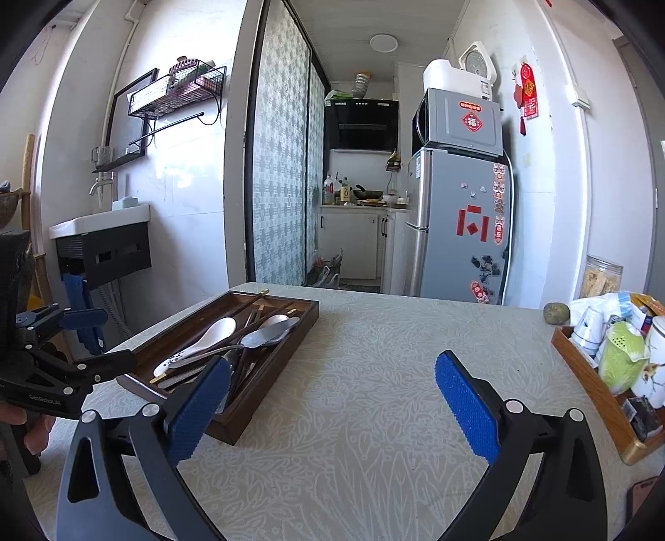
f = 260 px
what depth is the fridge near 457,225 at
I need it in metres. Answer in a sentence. The camera is separated from the fridge near 457,225 by 0.866 m.
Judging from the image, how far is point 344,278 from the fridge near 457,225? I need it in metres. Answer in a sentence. The estimated distance from the fridge near 457,225 to point 344,278 is 1.578 m.
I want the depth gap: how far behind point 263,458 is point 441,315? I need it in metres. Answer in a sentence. Point 441,315 is farther from the camera than point 263,458 by 0.272 m.
